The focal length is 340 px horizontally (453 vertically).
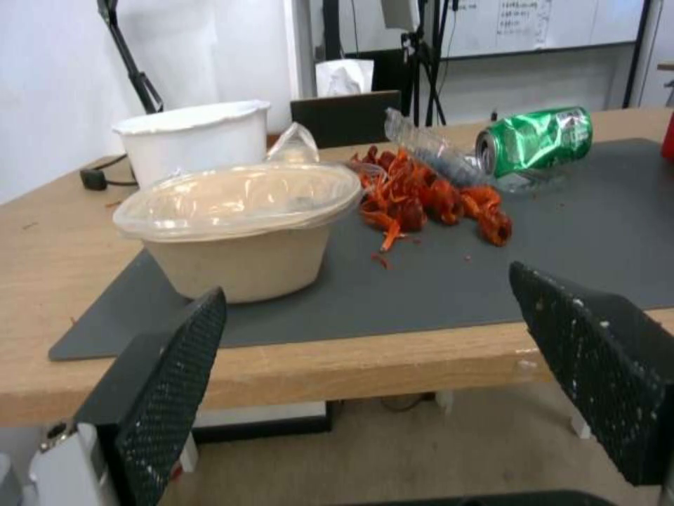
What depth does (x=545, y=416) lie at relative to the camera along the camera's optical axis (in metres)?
1.158

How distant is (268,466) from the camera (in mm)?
1089

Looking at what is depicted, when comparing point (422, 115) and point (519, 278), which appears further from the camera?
point (422, 115)

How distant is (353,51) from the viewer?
2.608 meters

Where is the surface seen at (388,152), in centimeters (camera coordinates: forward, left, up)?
(53.8, -8.2, 12.2)

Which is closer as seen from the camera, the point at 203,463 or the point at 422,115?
the point at 203,463

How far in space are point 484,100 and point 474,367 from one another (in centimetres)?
286.8

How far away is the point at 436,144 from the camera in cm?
45.2

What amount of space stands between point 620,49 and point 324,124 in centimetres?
309.5

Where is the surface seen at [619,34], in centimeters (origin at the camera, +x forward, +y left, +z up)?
(243.5, -203.6, 119.7)

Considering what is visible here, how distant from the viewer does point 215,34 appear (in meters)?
0.742

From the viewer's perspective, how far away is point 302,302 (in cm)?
29.1

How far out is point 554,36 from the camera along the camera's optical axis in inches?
93.67

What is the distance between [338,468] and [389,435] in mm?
191

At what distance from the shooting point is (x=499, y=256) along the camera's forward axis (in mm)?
326

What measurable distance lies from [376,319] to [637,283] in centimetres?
21.3

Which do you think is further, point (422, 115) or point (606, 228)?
point (422, 115)

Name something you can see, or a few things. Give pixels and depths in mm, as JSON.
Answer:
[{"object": "crushed green can", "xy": [536, 139], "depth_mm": 459}, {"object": "beige dish", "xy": [239, 239], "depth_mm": 245}]
